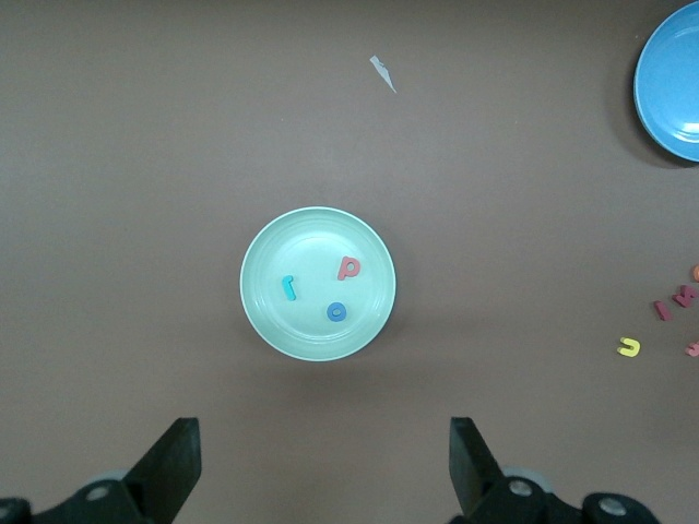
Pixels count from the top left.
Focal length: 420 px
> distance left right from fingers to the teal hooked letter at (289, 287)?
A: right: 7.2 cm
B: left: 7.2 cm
B
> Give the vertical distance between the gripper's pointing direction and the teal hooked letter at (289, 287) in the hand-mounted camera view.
up: 0.1 cm
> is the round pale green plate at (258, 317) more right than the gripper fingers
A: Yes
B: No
B
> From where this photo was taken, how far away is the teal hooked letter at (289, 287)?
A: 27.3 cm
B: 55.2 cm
B
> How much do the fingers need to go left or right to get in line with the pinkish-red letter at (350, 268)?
right: 0.6 cm
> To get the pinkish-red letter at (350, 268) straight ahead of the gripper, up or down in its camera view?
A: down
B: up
B
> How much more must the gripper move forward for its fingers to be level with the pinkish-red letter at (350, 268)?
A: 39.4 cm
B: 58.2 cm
A
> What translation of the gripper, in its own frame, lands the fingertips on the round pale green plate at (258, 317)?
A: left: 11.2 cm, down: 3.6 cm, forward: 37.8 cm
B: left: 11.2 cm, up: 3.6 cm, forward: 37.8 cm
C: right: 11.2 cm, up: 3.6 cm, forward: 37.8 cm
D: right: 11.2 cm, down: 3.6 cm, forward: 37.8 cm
A
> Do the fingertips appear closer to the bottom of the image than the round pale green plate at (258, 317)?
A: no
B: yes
B
